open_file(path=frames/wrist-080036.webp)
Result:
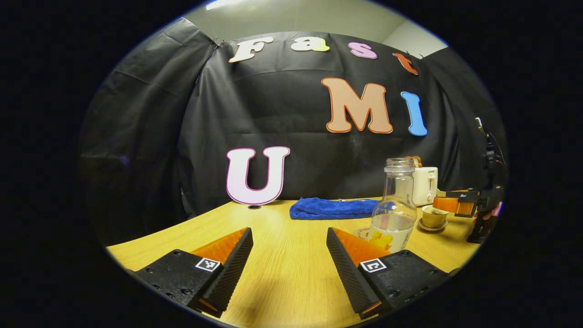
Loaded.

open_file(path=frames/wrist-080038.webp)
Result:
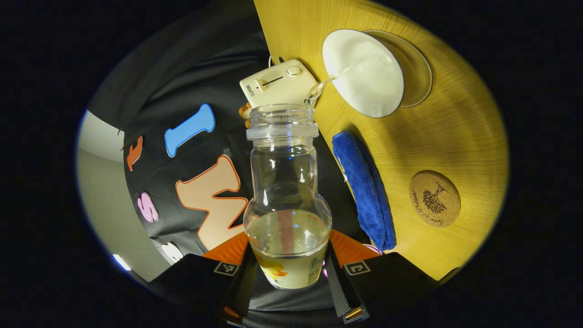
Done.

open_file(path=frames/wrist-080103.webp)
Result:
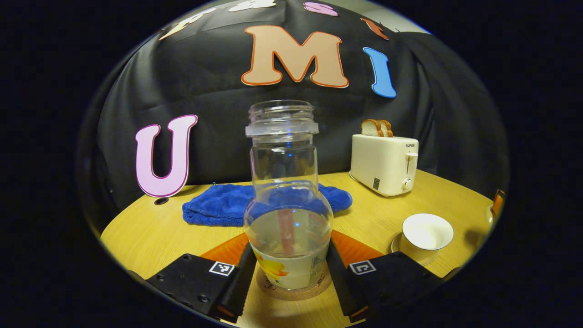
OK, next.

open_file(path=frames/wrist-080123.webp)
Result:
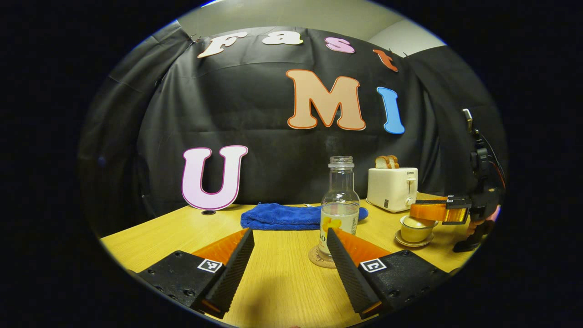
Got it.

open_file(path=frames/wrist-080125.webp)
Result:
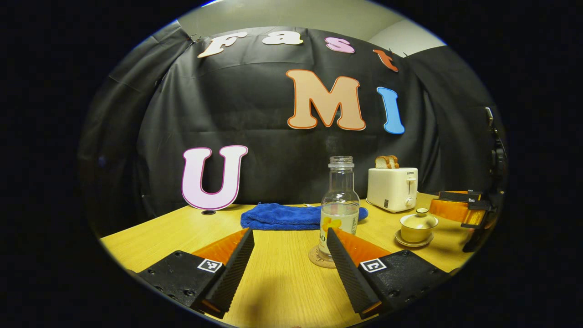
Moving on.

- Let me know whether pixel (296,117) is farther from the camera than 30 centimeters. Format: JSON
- {"estimate": true}
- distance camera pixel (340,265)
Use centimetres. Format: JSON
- {"estimate_cm": 8.5}
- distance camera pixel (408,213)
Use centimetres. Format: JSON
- {"estimate_cm": 32.4}
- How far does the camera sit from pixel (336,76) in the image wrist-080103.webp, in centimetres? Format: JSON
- {"estimate_cm": 37.6}
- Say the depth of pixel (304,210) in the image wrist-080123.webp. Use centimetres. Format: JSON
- {"estimate_cm": 40.7}
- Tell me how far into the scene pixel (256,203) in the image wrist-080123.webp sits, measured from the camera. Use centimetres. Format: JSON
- {"estimate_cm": 56.4}
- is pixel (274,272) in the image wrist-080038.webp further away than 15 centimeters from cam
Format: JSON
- {"estimate": false}
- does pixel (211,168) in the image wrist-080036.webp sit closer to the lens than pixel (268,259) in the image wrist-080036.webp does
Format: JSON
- {"estimate": false}
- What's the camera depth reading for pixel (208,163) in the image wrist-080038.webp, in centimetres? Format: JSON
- {"estimate_cm": 44.2}
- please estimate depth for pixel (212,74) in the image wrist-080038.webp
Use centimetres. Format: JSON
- {"estimate_cm": 40.6}
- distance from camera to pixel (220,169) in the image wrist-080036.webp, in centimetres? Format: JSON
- {"estimate_cm": 62.5}
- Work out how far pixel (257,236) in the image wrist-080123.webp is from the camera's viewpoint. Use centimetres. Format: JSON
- {"estimate_cm": 29.2}
